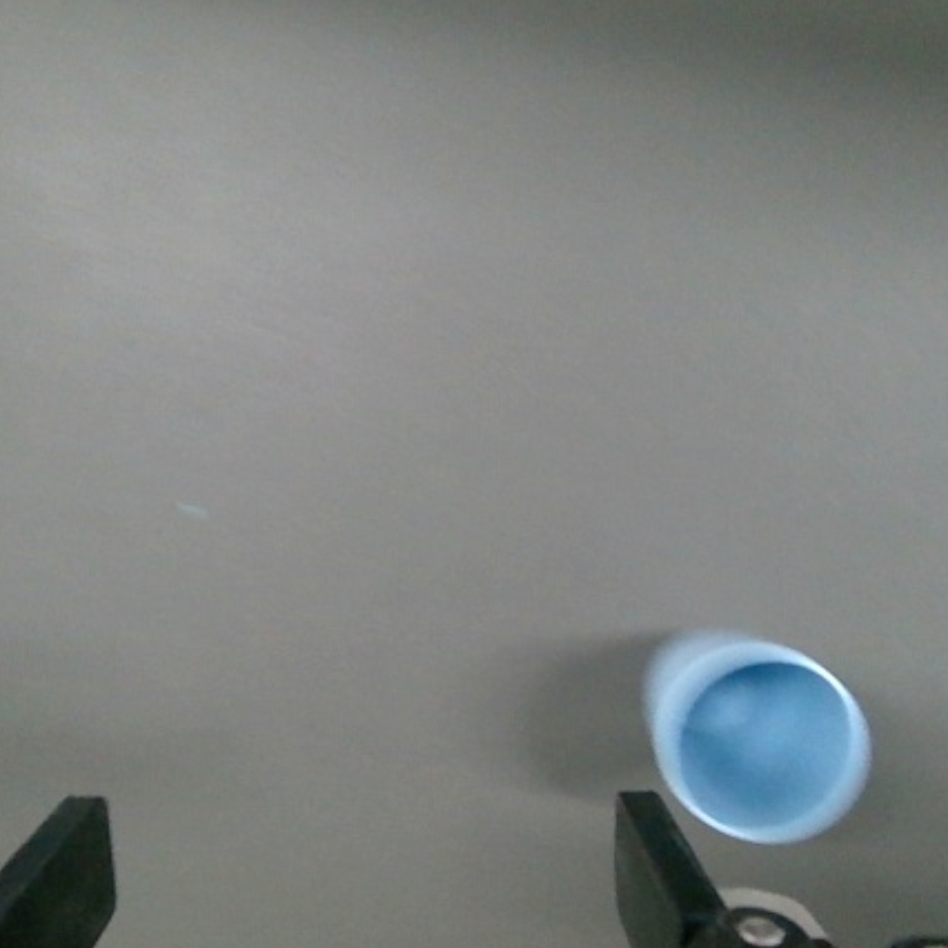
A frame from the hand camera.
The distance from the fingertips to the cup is 33 centimetres.
